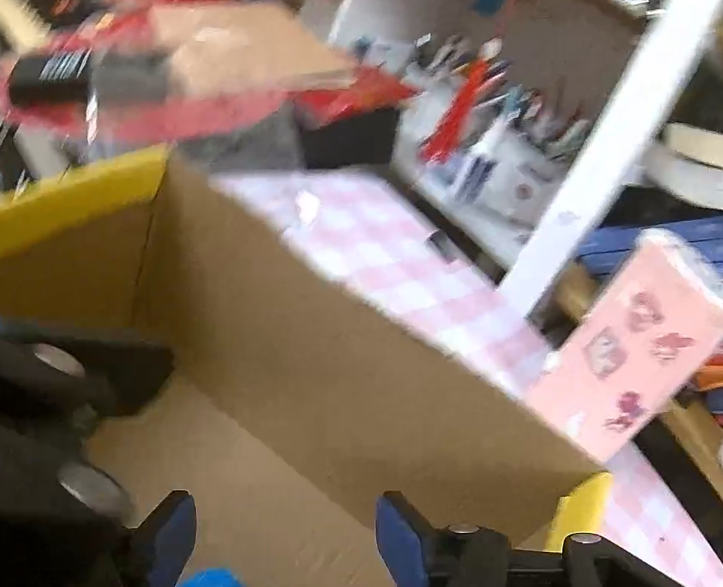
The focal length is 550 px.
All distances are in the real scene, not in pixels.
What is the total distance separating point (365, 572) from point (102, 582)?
0.209 meters

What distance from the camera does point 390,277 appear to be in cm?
46.1

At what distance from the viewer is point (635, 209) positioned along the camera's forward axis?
1.618 feet

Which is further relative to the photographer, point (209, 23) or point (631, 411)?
point (209, 23)

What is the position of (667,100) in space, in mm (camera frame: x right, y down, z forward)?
(246, -159, 381)

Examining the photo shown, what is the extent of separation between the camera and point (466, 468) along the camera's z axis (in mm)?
221

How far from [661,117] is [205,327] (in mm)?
383

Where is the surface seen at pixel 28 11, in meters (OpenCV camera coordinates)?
(-0.483, -0.457, 0.672)

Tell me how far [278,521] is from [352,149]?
42.7 centimetres

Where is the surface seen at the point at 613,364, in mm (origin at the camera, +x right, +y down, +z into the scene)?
(164, 41, 336)

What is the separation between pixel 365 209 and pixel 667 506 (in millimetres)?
381

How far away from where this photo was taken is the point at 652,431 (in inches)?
17.63

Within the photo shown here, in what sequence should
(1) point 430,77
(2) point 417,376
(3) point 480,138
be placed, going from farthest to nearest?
(1) point 430,77 > (3) point 480,138 > (2) point 417,376

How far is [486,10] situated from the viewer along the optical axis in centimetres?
78.1

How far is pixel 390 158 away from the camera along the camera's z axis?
2.115 feet

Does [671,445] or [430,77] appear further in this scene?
[430,77]

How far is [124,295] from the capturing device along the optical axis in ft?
0.903

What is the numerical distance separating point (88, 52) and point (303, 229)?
11.43 inches

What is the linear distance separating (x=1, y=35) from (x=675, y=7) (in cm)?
79.9

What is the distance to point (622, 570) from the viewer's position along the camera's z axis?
0.076 m

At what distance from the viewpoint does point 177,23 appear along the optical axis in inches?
23.44

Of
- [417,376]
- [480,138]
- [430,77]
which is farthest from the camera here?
[430,77]
